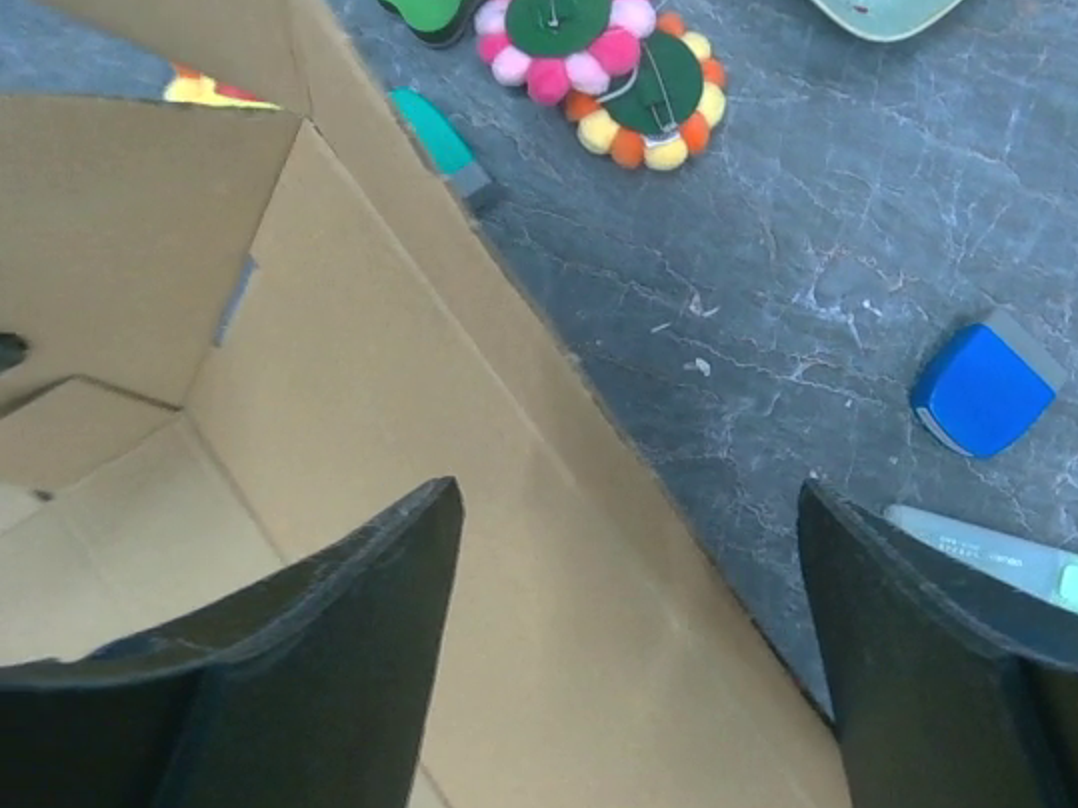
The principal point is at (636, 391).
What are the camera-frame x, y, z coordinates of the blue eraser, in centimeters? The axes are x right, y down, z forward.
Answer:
[14.0, -0.3, 30.8]
